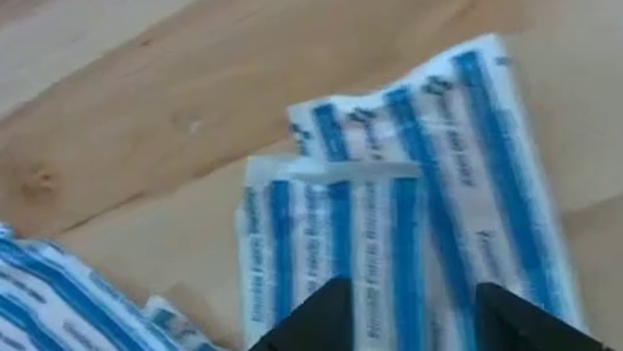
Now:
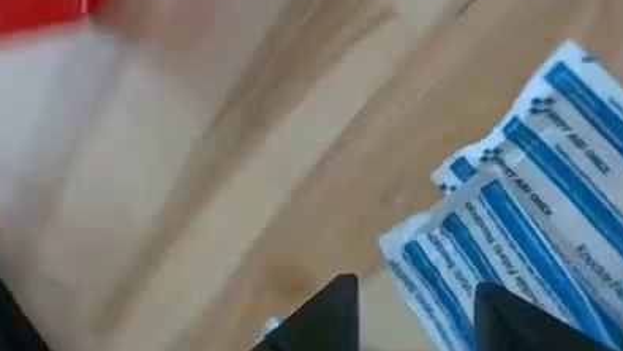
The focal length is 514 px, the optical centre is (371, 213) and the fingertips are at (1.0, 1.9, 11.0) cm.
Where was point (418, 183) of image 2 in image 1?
[224, 114]
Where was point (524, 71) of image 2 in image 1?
[375, 38]
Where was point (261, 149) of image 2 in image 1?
[50, 6]
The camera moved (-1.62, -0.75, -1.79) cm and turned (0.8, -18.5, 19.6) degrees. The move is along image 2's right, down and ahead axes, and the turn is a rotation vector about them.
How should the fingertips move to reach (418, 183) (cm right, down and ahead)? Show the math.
Match in image 1: (224, 114)
Lens distortion: small
Without the rotation = (224, 114) rotated by (-0.8, 18.5, -19.6) degrees = (369, 151)
Parallax in x = 369 − 418 = -49 px
Pixels from centre = 369 − 371 = -2 px
Depth = (focal length × move right − pixels from centre × move ahead) ÷ parallax = (514 × (-1.62) − (-2) × (-1.79)) ÷ (-49) = (-832.68 − 3.58) ÷ (-49) = -836.26 ÷ (-49) = 17.1 cm
Right of the camera = (x − centre x) × depth ÷ focal length = (418 − 371) × 17.1 ÷ 514 = 1.6 cm
Down from the camera = (y − centre y) × depth ÷ focal length = (183 − 213) × 17.1 ÷ 514 = -1.0 cm
Offset = (right, down, depth) − fingertips = (1.6, -1.0, 17.1) − (1.0, 1.9, 11.0) = (0.6, -2.9, 6.1) cm
Is that point where the fingertips would close? no
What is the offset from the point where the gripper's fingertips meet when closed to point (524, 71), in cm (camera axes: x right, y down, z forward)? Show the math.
Match in image 1: (375, 38)
Lens distortion: small
Without the rotation = (375, 38) rotated by (-0.8, 18.5, -19.6) degrees = (482, 20)
Parallax in y = 20 − 71 = -51 px
Pixels from centre = 20 − 213 = -193 px
Depth = (focal length × move down − pixels from centre × move ahead) ÷ parallax = (514 × (-0.75) − (-193) × (-1.79)) ÷ (-51) = (-385.5 − 345.47) ÷ (-51) = -730.97 ÷ (-51) = 14.3 cm
Right of the camera = (x − centre x) × depth ÷ focal length = (524 − 371) × 14.3 ÷ 514 = 4.3 cm
Down from the camera = (y − centre y) × depth ÷ focal length = (71 − 213) × 14.3 ÷ 514 = -4.0 cm
Offset = (right, down, depth) − fingertips = (4.3, -4.0, 14.3) − (1.0, 1.9, 11.0) = (3.3, -5.9, 3.3) cm
Is that point where the fingertips would close? no
